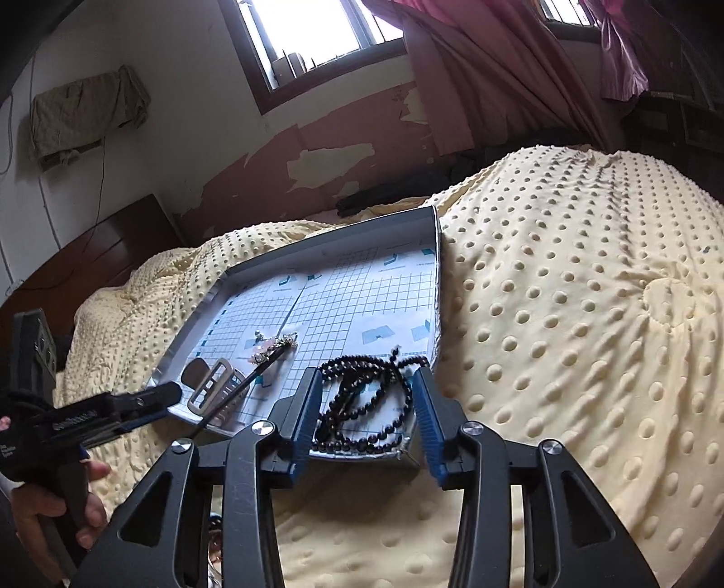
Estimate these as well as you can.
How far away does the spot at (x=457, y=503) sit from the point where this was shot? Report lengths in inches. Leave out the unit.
4.2
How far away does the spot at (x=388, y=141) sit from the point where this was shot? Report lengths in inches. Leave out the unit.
35.1
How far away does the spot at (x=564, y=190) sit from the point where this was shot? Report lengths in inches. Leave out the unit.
9.0
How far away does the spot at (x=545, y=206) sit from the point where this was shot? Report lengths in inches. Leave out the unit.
8.9
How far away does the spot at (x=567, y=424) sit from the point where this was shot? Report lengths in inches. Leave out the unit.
4.0
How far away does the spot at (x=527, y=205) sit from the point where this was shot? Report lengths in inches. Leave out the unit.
9.3
